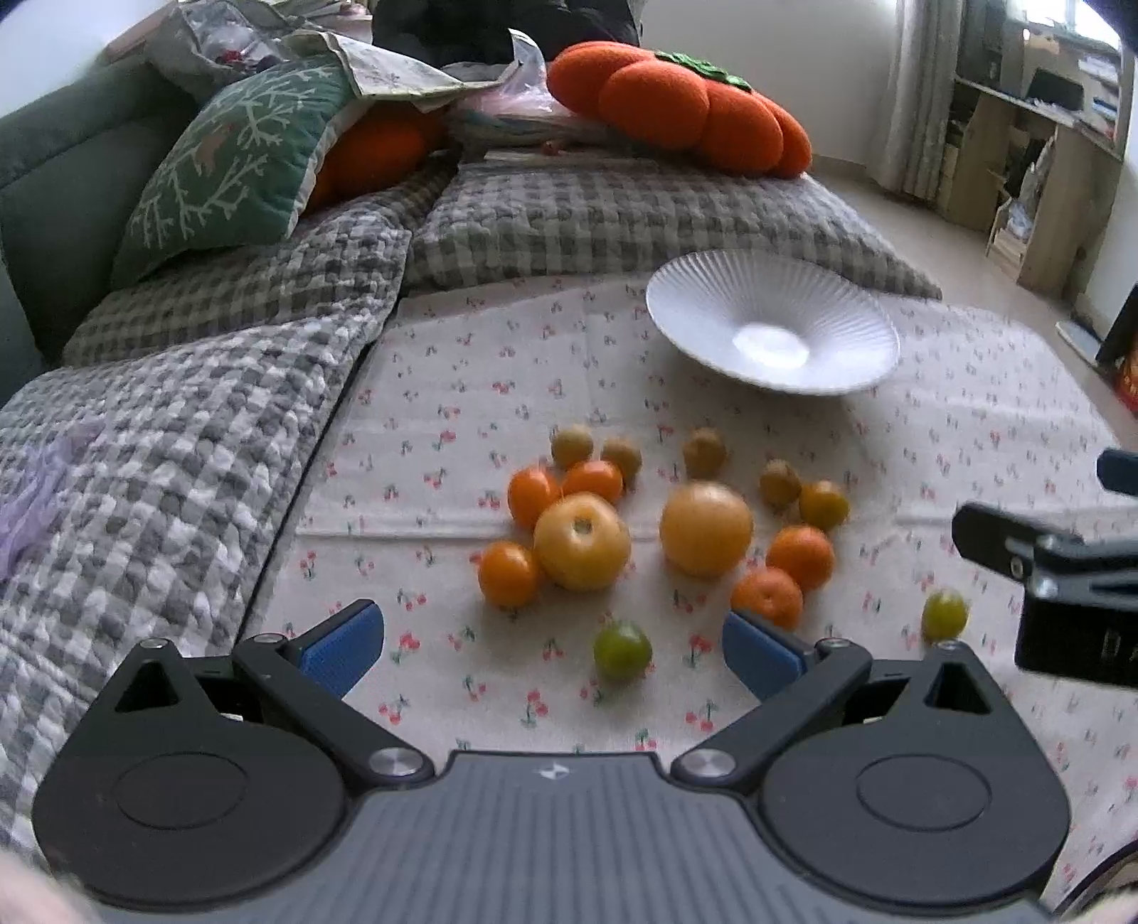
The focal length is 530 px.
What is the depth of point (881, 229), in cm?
152.4
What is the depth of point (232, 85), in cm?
50.1
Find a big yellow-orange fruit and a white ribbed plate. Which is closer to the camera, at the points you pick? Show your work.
Big yellow-orange fruit: at (705, 521), depth ≈ 27.0 cm
White ribbed plate: at (764, 319), depth ≈ 43.2 cm
Comparison: 27.0 < 43.2
Closer: big yellow-orange fruit
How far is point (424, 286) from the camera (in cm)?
50.6
